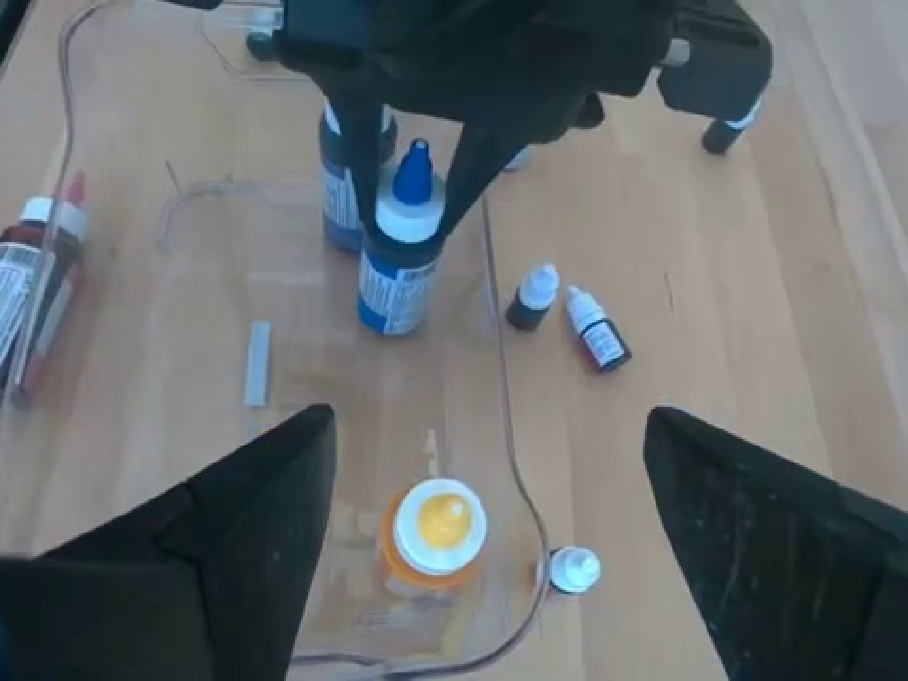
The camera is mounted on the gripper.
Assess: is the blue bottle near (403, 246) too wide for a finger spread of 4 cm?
No
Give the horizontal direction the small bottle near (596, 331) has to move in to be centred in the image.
Left
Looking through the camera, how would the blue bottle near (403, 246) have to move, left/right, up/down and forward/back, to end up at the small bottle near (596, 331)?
Right 9.5 cm / down 3.2 cm / forward 7.4 cm
